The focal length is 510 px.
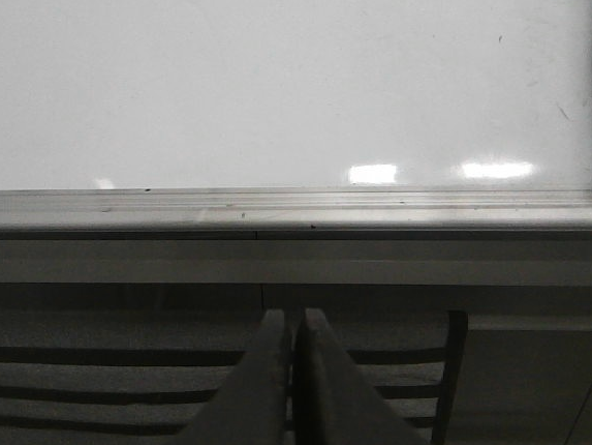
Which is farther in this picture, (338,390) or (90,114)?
(90,114)

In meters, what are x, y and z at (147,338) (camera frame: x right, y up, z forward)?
(-0.101, -0.078, 0.349)

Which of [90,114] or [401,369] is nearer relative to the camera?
[90,114]

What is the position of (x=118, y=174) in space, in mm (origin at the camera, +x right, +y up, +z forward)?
(-91, 25, 261)

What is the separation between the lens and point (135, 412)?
0.40m

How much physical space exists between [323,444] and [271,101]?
0.20 metres

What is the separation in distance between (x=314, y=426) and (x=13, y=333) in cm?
33.7

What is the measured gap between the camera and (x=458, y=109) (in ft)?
0.80

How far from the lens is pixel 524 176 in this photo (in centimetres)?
24.4

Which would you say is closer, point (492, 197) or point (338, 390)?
point (338, 390)

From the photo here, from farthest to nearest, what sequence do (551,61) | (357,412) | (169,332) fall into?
1. (169,332)
2. (551,61)
3. (357,412)

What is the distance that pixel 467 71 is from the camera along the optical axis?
243 mm

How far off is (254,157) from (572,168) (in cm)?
15.2

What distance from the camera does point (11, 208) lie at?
26.1cm

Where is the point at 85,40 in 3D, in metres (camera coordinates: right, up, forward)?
(-0.109, 0.094, 0.260)

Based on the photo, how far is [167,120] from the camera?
25.7 cm

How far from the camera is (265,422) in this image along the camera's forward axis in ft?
0.23

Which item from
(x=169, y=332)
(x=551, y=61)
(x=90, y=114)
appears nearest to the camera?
(x=551, y=61)

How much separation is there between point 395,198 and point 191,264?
11.7 centimetres

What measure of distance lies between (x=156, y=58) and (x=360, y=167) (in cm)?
11.7

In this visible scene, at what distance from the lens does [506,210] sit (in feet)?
0.80

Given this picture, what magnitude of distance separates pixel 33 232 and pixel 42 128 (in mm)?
54

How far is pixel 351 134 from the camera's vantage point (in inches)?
9.81
